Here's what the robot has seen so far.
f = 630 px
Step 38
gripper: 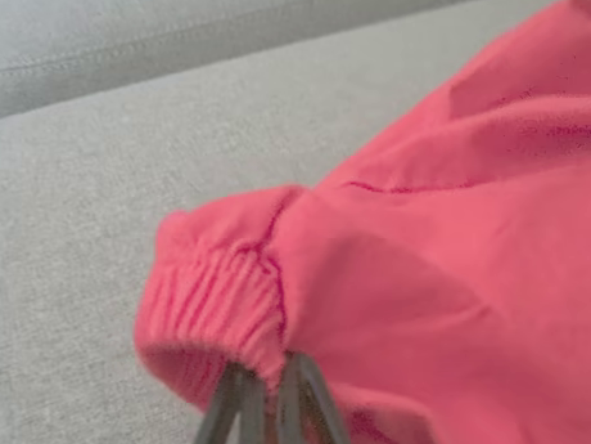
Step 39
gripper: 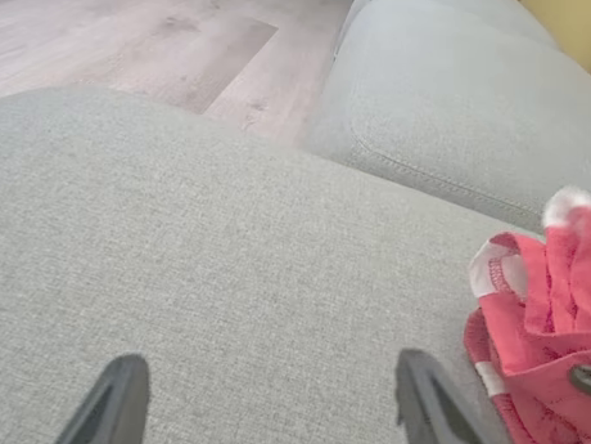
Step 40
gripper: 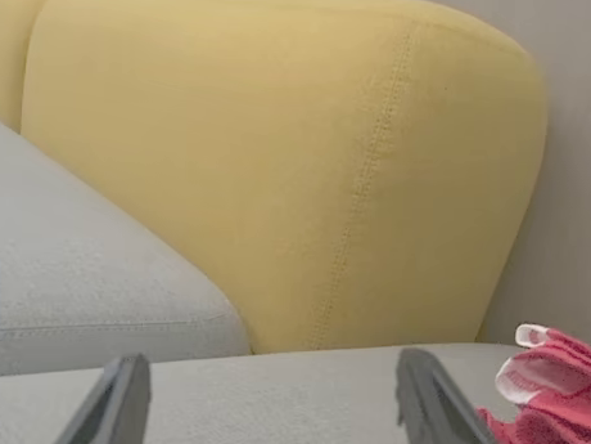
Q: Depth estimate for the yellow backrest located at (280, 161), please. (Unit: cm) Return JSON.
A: {"value_cm": 69}
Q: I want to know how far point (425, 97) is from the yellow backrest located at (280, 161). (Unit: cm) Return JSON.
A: {"value_cm": 16}
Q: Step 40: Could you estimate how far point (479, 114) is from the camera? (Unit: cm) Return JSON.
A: {"value_cm": 67}
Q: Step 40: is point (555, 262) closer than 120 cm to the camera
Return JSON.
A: {"value": true}
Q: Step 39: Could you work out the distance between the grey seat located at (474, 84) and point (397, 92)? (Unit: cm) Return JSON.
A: {"value_cm": 16}
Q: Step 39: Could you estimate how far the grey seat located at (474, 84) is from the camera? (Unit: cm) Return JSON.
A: {"value_cm": 91}
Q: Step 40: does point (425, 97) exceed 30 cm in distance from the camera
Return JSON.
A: {"value": true}
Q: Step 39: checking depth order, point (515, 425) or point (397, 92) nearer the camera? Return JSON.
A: {"value": "point (515, 425)"}
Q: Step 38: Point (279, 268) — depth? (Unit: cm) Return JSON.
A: {"value_cm": 10}
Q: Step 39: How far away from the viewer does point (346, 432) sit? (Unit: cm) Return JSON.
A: {"value_cm": 24}
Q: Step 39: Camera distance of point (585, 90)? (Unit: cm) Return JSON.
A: {"value_cm": 120}
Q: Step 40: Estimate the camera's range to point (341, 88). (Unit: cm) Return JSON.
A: {"value_cm": 65}
